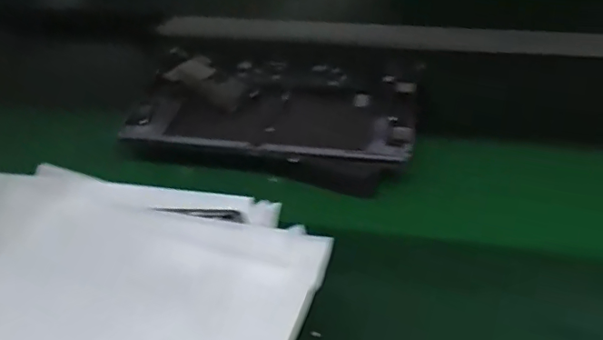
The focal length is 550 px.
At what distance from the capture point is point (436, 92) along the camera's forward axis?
3.578 feet

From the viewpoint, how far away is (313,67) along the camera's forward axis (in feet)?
1.801

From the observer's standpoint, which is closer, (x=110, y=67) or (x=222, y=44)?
(x=222, y=44)

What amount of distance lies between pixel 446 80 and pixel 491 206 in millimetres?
599

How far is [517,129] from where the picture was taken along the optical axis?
1.088 metres

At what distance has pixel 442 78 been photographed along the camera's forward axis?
1083 millimetres

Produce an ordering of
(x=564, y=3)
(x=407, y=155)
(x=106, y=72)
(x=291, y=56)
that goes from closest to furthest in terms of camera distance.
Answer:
(x=407, y=155)
(x=291, y=56)
(x=106, y=72)
(x=564, y=3)

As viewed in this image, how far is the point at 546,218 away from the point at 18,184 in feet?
1.497

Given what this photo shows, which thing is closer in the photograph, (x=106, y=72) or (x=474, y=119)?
(x=106, y=72)

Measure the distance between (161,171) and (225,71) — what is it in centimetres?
13.3

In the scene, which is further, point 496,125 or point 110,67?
point 496,125

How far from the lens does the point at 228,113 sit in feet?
1.644

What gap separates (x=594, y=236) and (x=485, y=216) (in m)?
0.101

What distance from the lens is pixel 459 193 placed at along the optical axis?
1.755 ft

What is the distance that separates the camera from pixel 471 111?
1.106 metres

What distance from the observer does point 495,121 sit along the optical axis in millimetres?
1102

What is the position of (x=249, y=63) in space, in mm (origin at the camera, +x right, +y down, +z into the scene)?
(-54, -111, 567)

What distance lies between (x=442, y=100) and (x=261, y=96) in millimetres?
673

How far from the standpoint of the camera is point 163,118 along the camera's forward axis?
498mm

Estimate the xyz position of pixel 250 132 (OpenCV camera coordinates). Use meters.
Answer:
(-0.046, -0.034, 0.494)

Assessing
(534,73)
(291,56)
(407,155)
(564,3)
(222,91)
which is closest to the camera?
(407,155)

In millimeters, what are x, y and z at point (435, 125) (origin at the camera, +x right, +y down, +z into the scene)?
(269, -88, 1098)

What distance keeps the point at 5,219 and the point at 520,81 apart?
96.7 cm
